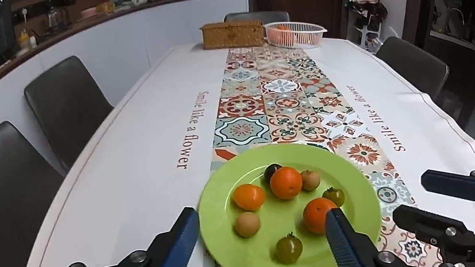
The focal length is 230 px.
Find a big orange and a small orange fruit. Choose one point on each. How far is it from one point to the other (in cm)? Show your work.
Big orange: pixel (249, 197), depth ≈ 26.6 cm
Small orange fruit: pixel (286, 180), depth ≈ 27.3 cm
Gap across the image ≈ 4.8 cm
Depth gap = 27.3 - 26.6 = 0.7 cm
Straight-line distance = √(gap across the image² + depth gap²) = √(4.8² + 0.7²) = 4.9 cm
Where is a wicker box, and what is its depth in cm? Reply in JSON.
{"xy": [234, 33], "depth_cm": 85.4}
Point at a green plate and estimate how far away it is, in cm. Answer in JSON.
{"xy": [250, 260], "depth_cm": 21.9}
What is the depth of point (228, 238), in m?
0.240
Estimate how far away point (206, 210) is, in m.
0.262
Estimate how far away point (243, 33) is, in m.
0.856
